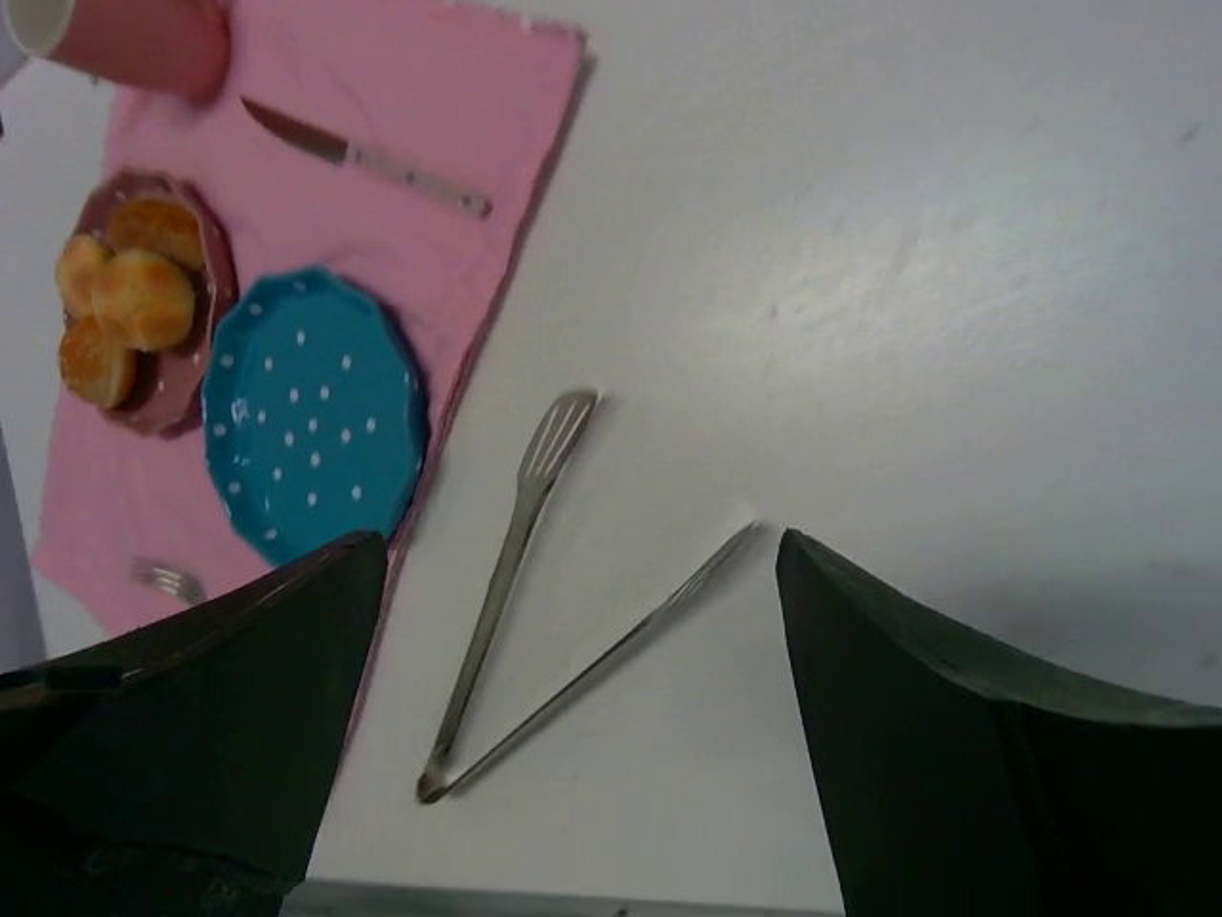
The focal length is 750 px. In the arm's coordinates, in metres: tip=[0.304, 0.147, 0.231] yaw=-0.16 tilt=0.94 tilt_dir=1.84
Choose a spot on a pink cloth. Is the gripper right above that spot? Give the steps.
Pink cloth: at (461, 86)
Going straight down, the gripper lands at: (834, 483)
Offset right in the picture ≈ -0.202 m
Offset up in the picture ≈ 0.210 m
Picture right, in the arm's axes = (cos(yaw), sin(yaw)) = (cos(-0.16), sin(-0.16)) = (0.987, -0.159)
Picture up, in the arm's axes = (-sin(yaw), cos(yaw)) = (0.159, 0.987)
Move = offset right · picture right + offset up · picture up = -0.202 · (0.987, -0.159) + 0.210 · (0.159, 0.987) = (-0.166, 0.239) m
Goal = tip + move = (0.304, 0.147) + (-0.166, 0.239) = (0.138, 0.386) m
Distance to move = √((-0.166)² + 0.239²) = 0.291 m
Lined up (within 0.02 m)? 0.291 ≥ 0.02, so no
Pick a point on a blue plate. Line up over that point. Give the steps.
Blue plate: at (316, 419)
Going straight down, the gripper lands at: (834, 483)
Offset right in the picture ≈ -0.324 m
Offset up in the picture ≈ 0.029 m
Picture right, in the arm's axes = (cos(yaw), sin(yaw)) = (cos(-0.16), sin(-0.16)) = (0.987, -0.159)
Picture up, in the arm's axes = (-sin(yaw), cos(yaw)) = (0.159, 0.987)
Move = offset right · picture right + offset up · picture up = -0.324 · (0.987, -0.159) + 0.029 · (0.159, 0.987) = (-0.315, 0.080) m
Goal = tip + move = (0.304, 0.147) + (-0.315, 0.080) = (-0.011, 0.227) m
Distance to move = √((-0.315)² + 0.080²) = 0.325 m
Lined up before the move (within 0.02 m)? 0.325 ≥ 0.02, so no
